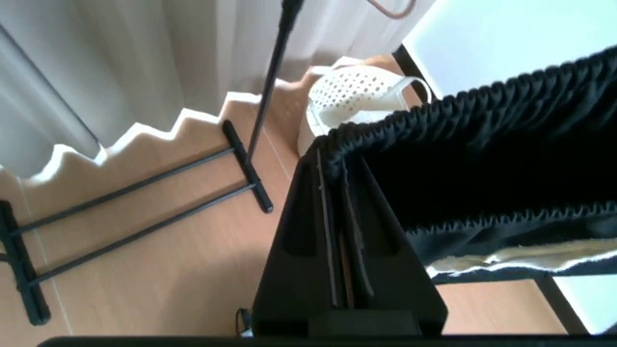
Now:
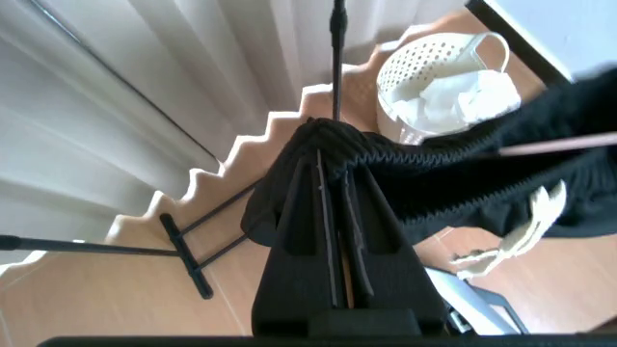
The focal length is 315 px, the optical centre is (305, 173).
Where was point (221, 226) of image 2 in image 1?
[87, 227]
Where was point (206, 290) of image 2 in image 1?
[40, 313]
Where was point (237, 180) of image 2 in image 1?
[123, 173]
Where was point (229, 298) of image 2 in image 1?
[74, 325]
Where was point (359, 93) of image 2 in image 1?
[284, 108]
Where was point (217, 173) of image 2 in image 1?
[93, 159]
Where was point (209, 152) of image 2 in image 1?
[92, 133]
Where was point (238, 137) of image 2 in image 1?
[136, 125]
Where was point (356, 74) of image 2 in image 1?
[284, 90]
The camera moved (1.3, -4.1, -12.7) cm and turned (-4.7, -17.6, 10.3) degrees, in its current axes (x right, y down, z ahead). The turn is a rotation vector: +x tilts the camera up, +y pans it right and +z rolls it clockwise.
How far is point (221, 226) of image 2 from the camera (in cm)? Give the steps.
Match in image 1: (87, 227)
Lens distortion: small
Without the rotation = (87, 227) rotated by (4.7, 17.6, -10.3) degrees = (218, 220)
Disparity in y = 220 - 226 = -6 px, too small to triangulate
Depth by eye ~ 134.5 cm
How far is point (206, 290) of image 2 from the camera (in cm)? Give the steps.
Match in image 1: (40, 313)
Lens distortion: small
Without the rotation = (40, 313) rotated by (4.7, 17.6, -10.3) degrees = (200, 292)
Disparity in x = 200 - 206 = -6 px, too small to triangulate
Depth by eye ~ 124.5 cm
